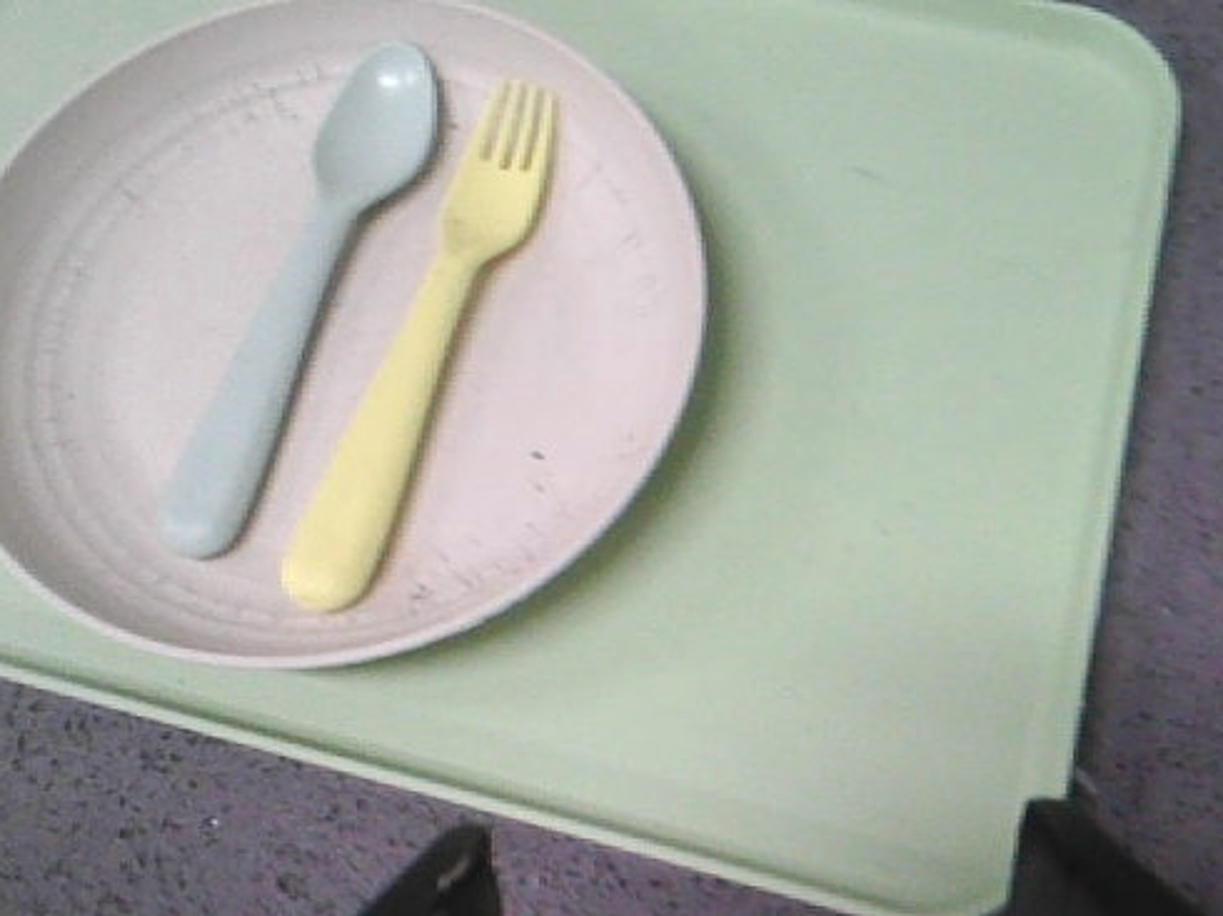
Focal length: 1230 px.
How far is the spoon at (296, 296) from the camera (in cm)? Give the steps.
Real size ≈ 16.1 cm
Opposite edges: (172, 545), (421, 50)
Size in the image = √((421 - 172)² + (545 - 50)²) = 554 px
Depth = focal length · real size / size in the image = 1230 · 16.1 / 554 = 35.7 cm
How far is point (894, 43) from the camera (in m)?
0.375
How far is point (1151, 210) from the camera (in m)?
0.341
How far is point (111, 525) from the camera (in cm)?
31.5
